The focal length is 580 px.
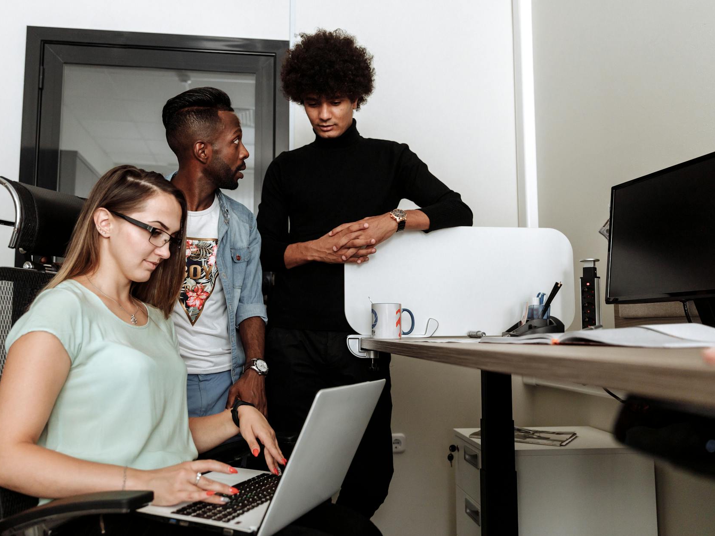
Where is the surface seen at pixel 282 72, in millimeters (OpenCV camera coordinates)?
(-262, -679, 2021)

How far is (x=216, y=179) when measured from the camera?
198 centimetres

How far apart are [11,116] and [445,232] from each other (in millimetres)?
1922

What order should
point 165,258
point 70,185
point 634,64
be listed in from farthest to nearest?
point 70,185
point 634,64
point 165,258

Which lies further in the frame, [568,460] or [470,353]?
[568,460]

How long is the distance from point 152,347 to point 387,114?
1.82 m

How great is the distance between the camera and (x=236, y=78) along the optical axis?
2626 mm

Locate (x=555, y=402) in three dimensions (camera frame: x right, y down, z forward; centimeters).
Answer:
(82, 56, 243)

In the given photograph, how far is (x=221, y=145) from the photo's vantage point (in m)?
2.02

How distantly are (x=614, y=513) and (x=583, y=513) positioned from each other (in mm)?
98

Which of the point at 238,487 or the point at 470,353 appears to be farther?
the point at 238,487

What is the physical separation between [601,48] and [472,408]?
1.55m

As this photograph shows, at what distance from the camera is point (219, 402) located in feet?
6.06

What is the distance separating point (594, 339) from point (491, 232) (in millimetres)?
1073

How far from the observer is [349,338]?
170cm

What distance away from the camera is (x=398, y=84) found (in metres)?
2.71

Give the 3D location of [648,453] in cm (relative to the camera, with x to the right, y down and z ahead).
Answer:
(30, 19, 60)

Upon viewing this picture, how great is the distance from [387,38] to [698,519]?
2.23 meters

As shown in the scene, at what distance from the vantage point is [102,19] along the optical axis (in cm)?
254

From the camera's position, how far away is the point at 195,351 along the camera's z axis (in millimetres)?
1828

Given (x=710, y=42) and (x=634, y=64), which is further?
(x=634, y=64)

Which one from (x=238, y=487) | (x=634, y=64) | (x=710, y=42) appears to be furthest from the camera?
(x=634, y=64)

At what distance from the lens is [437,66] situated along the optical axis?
274cm
